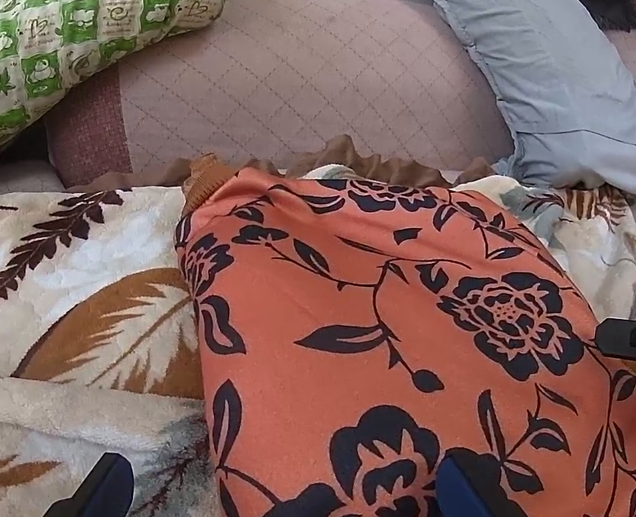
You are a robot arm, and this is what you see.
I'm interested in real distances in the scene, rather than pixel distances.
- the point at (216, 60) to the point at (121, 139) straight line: 12.8 cm
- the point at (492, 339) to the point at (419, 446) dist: 7.5 cm
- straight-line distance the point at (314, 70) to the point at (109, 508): 43.6 cm
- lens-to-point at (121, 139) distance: 38.3 cm
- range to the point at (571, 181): 40.8 cm
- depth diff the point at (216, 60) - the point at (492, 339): 21.4 cm
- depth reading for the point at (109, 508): 7.8 cm
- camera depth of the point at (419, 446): 11.5 cm
